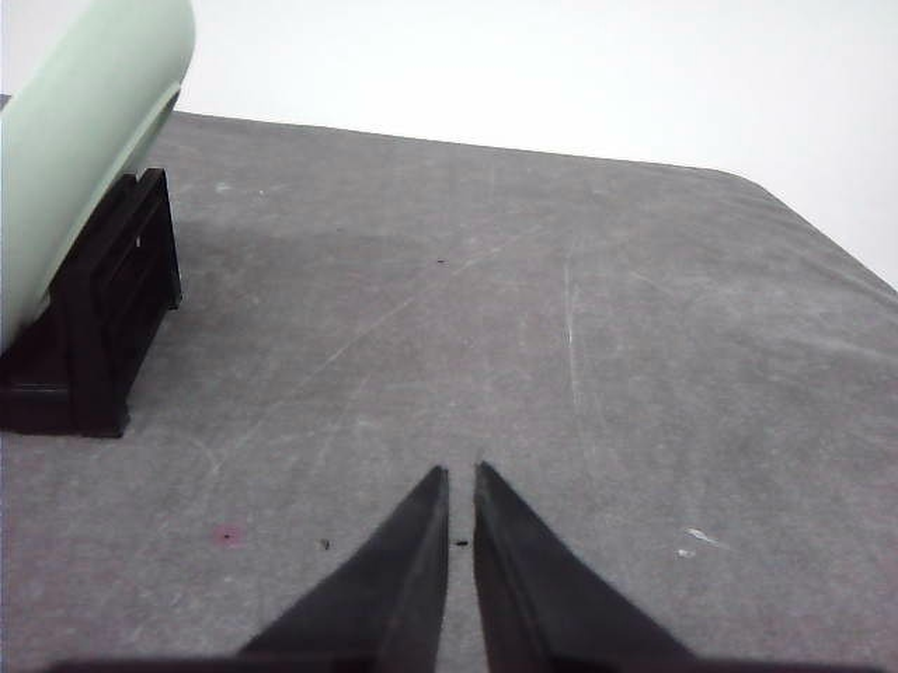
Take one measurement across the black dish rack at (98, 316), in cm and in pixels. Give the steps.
Actual size ≈ 13.8 cm
Opposite edges: (43, 435), (158, 169)
Size in pixels = sqrt((158 - 43)^2 + (435 - 169)^2) = 290 px
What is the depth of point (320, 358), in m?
0.339
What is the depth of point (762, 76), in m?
0.660
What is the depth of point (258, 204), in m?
0.491
